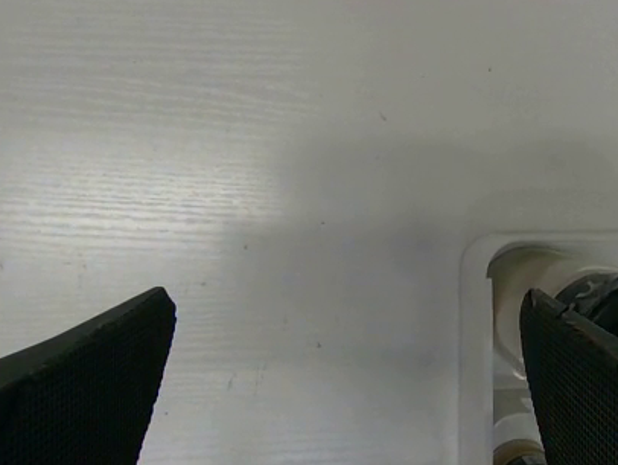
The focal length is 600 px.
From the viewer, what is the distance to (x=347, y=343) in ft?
1.061

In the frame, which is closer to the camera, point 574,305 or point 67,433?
point 67,433

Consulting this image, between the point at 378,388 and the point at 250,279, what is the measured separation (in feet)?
0.299

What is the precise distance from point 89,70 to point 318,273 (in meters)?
0.156

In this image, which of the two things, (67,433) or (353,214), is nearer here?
(67,433)

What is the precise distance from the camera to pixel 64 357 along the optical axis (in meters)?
0.102

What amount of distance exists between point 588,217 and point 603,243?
17 mm

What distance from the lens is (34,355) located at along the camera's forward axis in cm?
10.4

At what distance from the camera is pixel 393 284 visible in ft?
1.057

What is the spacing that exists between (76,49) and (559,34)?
255mm

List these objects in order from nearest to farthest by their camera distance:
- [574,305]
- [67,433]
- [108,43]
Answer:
[67,433] < [574,305] < [108,43]

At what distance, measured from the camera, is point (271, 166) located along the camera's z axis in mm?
317

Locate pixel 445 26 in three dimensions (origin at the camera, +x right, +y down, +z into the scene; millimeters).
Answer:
(73, -111, 316)

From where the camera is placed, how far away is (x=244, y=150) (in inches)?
12.46

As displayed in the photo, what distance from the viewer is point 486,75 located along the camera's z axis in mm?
317

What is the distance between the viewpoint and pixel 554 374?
11.4 centimetres

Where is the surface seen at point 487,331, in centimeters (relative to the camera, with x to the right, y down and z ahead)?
(9.8, 5.4, 31.8)

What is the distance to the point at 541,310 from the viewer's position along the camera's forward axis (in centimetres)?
12.4

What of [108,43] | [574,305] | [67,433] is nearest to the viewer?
[67,433]

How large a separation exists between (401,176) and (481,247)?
0.193 feet

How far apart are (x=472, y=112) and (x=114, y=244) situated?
201mm

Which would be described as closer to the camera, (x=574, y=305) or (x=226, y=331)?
(x=574, y=305)

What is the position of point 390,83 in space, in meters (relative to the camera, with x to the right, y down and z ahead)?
(0.044, -0.080, 0.317)
